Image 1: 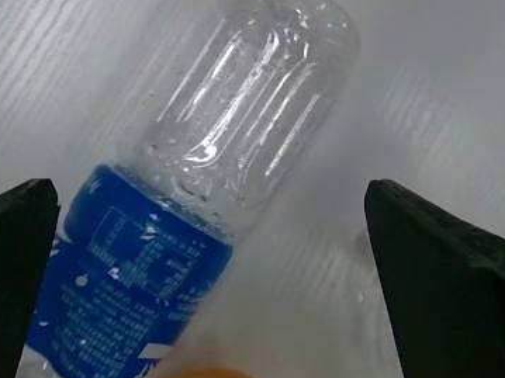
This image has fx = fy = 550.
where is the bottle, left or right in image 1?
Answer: left
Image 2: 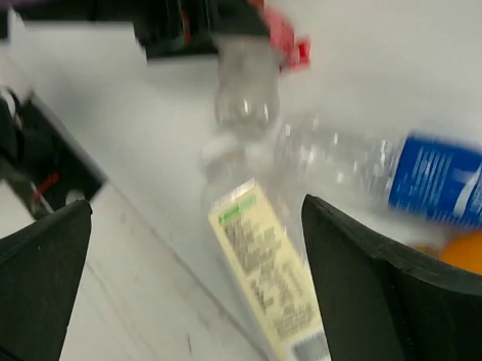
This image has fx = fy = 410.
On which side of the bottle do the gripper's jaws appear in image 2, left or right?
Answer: left
